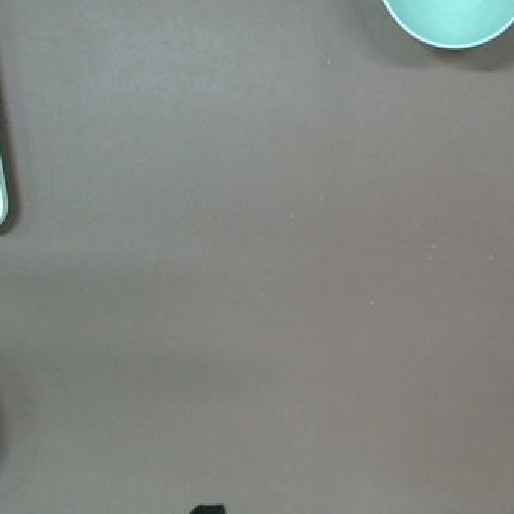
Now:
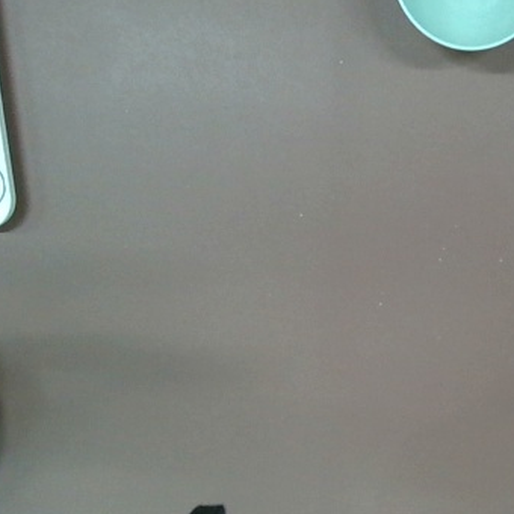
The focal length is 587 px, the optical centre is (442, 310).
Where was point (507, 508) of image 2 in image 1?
[501, 505]
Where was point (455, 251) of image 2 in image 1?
[445, 249]
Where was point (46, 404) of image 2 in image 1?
[41, 407]
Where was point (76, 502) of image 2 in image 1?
[72, 505]
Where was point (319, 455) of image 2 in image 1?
[314, 455]
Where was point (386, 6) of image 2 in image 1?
[372, 6]
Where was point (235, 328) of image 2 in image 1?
[227, 329]
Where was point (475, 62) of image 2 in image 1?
[462, 61]
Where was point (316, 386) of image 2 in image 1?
[309, 385]
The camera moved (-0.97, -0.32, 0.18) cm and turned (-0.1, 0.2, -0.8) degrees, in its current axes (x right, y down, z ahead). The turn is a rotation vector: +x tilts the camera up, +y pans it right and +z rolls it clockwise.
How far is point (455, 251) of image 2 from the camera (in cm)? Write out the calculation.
Same point in image 1: (445, 249)
Lens distortion: small
With the camera's turn undone = (445, 249) rotated by (0.1, -0.2, 0.8) degrees = (444, 248)
Parallax in x = 444 - 455 = -11 px
Pixels from centre = 444 - 442 = 2 px
Depth = (focal length * move right - pixels from centre * move ahead) / parallax = (587 * (-0.97) - 2 * 0.18) / (-11) = (-569.39 - 0.36) / (-11) = -569.75 / (-11) = 51.8 cm
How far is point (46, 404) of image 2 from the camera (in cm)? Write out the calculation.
Same point in image 1: (41, 407)
Lens distortion: too large to triangulate
Depth ≈ 57.8 cm
